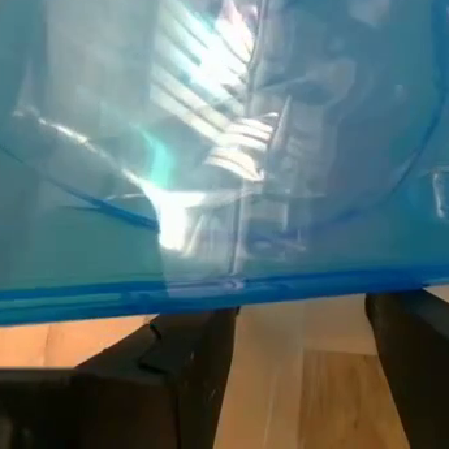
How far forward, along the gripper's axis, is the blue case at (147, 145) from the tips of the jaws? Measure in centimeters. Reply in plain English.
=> The fingertips would draw even with the blue case after a forward move of 2 centimeters.
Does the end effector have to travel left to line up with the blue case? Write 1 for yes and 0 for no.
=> 1
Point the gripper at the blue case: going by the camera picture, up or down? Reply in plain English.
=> For the jaws to point directly at the blue case, the camera frame direction is up.
